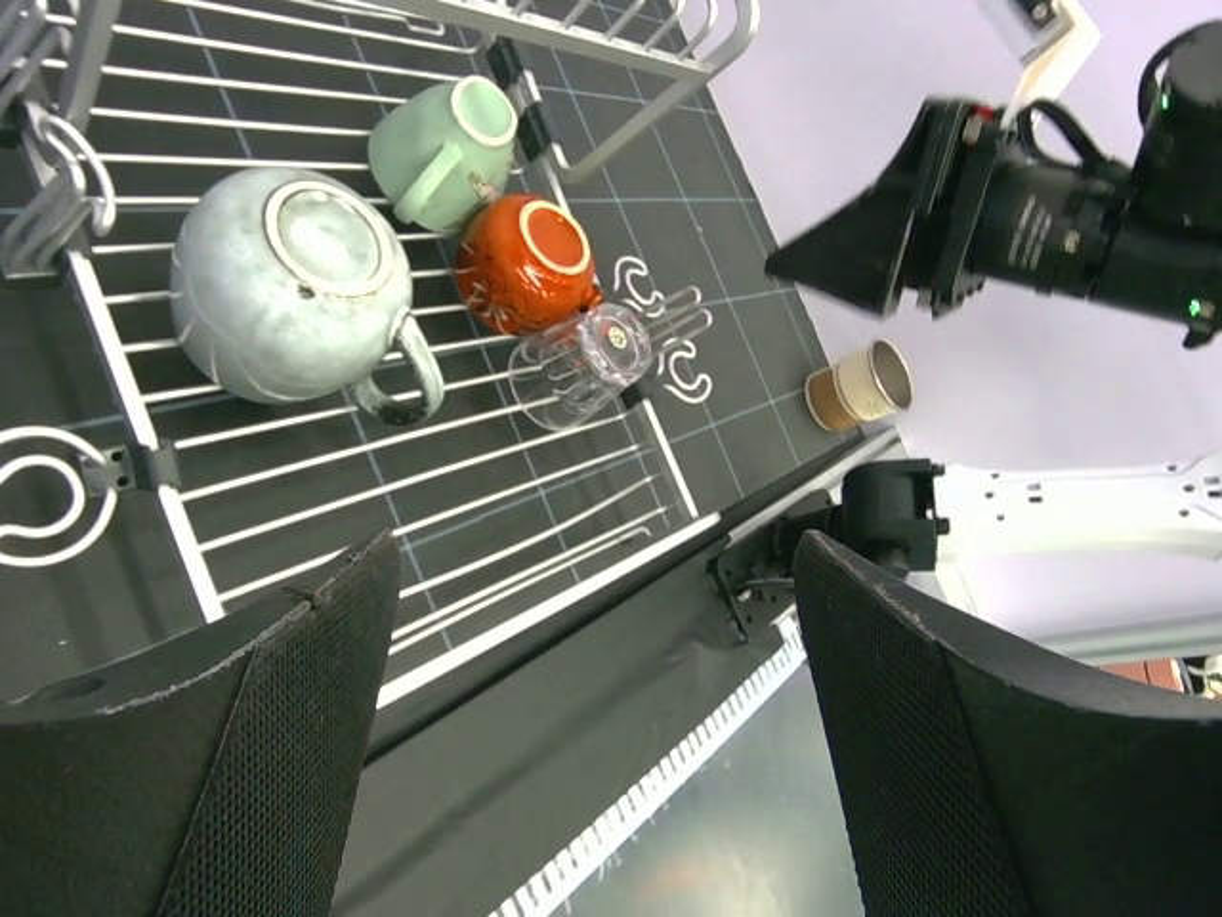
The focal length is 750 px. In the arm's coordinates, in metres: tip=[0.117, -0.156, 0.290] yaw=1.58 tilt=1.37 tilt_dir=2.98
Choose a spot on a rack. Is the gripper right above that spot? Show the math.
Rack: pixel (146, 100)
Going straight down, the gripper lands at: (213, 697)
Error right in the image ≈ -0.100 m
Error up in the image ≈ 0.304 m
Image right, in the arm's axes = (cos(yaw), sin(yaw)) = (cos(1.58), sin(1.58)) = (-0.009, 1.000)
Image up, in the arm's axes = (-sin(yaw), cos(yaw)) = (-1.000, -0.009)
Move = error right × image right + error up × image up = -0.100 × (-0.009, 1.000) + 0.304 × (-1.000, -0.009) = (-0.303, -0.103) m
New position = tip + move = (0.117, -0.156) + (-0.303, -0.103) = (-0.186, -0.259) m
Length of the move = √((-0.303)² + (-0.103)²) = 0.320 m
Lined up (within 0.02 m)? 0.320 ≥ 0.02, so no
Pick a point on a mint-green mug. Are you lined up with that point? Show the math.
Mint-green mug: pixel (443, 148)
Going straight down, the gripper lands at: (213, 697)
Error right in the image ≈ 0.036 m
Error up in the image ≈ 0.287 m
Image right, in the arm's axes = (cos(yaw), sin(yaw)) = (cos(1.58), sin(1.58)) = (-0.009, 1.000)
Image up, in the arm's axes = (-sin(yaw), cos(yaw)) = (-1.000, -0.009)
Move = error right × image right + error up × image up = 0.036 × (-0.009, 1.000) + 0.287 × (-1.000, -0.009) = (-0.287, 0.033) m
New position = tip + move = (0.117, -0.156) + (-0.287, 0.033) = (-0.170, -0.123) m
Length of the move = √((-0.287)² + 0.033²) = 0.289 m
Lined up (within 0.02 m)? 0.289 ≥ 0.02, so no
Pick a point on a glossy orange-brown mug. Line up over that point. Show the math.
Glossy orange-brown mug: pixel (524, 266)
Going straight down, the gripper lands at: (213, 697)
Error right in the image ≈ 0.091 m
Error up in the image ≈ 0.232 m
Image right, in the arm's axes = (cos(yaw), sin(yaw)) = (cos(1.58), sin(1.58)) = (-0.009, 1.000)
Image up, in the arm's axes = (-sin(yaw), cos(yaw)) = (-1.000, -0.009)
Move = error right × image right + error up × image up = 0.091 × (-0.009, 1.000) + 0.232 × (-1.000, -0.009) = (-0.233, 0.089) m
New position = tip + move = (0.117, -0.156) + (-0.233, 0.089) = (-0.116, -0.067) m
Length of the move = √((-0.233)² + 0.089²) = 0.249 m
Already lined up (within 0.02 m)? 0.249 ≥ 0.02, so no
